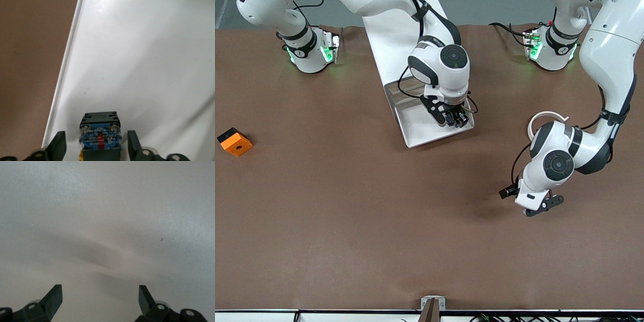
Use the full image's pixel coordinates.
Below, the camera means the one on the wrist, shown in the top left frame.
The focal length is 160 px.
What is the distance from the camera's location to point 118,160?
0.450 feet

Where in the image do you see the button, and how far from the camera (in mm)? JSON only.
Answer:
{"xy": [99, 137], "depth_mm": 135}

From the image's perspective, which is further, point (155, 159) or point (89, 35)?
point (89, 35)

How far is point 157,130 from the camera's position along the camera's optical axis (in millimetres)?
166

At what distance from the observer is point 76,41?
0.153 meters

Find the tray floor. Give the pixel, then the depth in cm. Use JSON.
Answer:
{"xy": [158, 55], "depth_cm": 15.5}

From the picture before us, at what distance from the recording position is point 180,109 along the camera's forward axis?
16.2cm

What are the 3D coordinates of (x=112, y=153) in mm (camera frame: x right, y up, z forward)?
(4, -63, 135)

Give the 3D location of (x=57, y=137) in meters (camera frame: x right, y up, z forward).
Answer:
(-0.045, -0.052, 0.139)

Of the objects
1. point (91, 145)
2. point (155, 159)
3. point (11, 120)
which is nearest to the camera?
point (155, 159)

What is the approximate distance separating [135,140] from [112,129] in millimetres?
22

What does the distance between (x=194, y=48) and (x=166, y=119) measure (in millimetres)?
77

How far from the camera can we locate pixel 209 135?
16.6cm

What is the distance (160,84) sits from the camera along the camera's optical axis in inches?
6.25

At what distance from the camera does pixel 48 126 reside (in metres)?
0.165

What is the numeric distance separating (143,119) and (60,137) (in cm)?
8.4

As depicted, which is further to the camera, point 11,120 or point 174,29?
point 11,120

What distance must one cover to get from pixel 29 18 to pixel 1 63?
78 millimetres

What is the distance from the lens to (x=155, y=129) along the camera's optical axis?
16.6 cm
